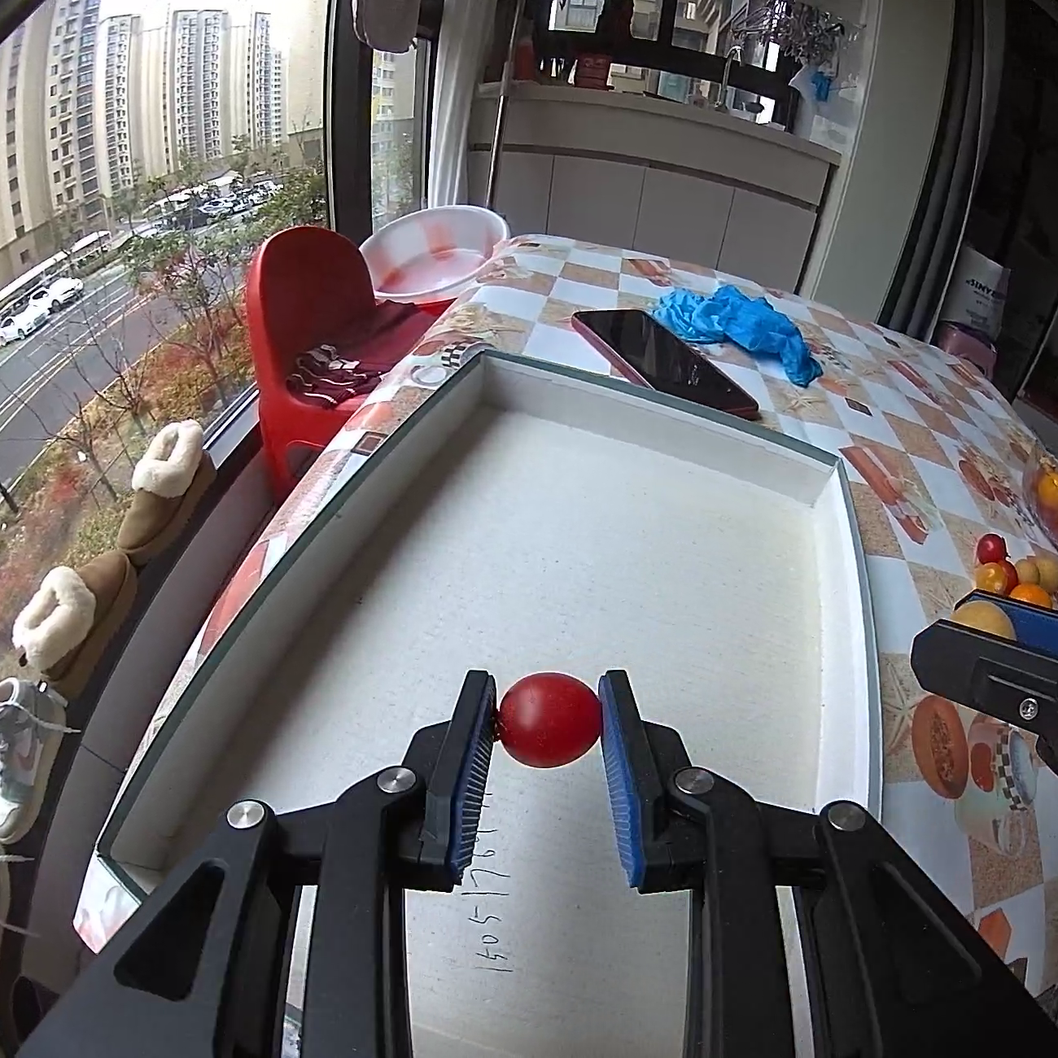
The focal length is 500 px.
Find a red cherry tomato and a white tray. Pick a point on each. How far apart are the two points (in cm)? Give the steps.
Red cherry tomato: at (548, 718), depth ≈ 10.6 cm
White tray: at (548, 516), depth ≈ 22.9 cm
Gap across the image ≈ 5.4 cm
Depth gap = 22.9 − 10.6 = 12.3 cm
Total distance = √(gap across the image² + depth gap²) = √(5.4² + 12.3²) = 13.4 cm
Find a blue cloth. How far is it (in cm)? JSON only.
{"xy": [720, 317], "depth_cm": 39.6}
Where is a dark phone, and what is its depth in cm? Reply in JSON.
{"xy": [648, 354], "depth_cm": 34.4}
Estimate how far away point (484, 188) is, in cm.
127.1
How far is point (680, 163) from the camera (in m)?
1.15
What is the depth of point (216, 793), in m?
0.13
